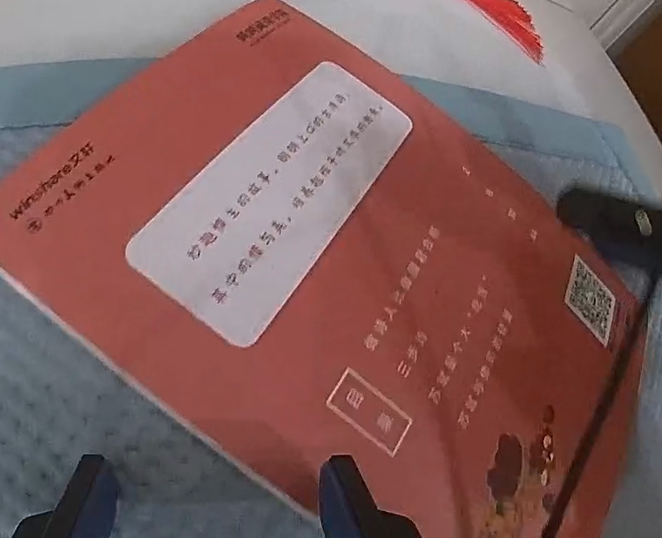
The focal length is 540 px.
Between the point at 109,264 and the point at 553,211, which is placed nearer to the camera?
the point at 109,264

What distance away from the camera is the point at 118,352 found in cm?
12.9

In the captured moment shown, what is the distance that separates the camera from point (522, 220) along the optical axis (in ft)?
0.72

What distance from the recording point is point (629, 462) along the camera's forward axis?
7.99 inches

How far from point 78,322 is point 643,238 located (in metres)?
0.18

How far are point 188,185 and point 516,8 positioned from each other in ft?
1.06

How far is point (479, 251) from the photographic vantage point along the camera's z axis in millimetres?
199

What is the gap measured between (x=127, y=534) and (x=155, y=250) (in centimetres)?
7.8

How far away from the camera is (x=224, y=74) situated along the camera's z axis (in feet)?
0.62

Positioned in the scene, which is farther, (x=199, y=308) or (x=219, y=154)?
(x=219, y=154)

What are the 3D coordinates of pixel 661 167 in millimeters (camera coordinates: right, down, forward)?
(291, -94, 396)

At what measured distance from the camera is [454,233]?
0.648ft

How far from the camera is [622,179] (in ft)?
1.08

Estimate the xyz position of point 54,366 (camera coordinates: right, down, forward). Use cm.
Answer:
(-7.4, 2.5, 12.9)

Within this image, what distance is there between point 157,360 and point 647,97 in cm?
51.9

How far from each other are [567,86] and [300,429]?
34.7 cm

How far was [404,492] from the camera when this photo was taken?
0.14 metres

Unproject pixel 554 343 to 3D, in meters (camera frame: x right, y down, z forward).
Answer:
(0.089, 0.026, 0.198)

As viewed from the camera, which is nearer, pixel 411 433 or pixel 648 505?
pixel 411 433

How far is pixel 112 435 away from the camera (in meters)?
0.13

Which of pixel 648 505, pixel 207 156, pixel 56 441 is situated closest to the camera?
pixel 56 441

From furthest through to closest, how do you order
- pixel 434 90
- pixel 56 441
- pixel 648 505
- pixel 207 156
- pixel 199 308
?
pixel 434 90, pixel 648 505, pixel 207 156, pixel 199 308, pixel 56 441
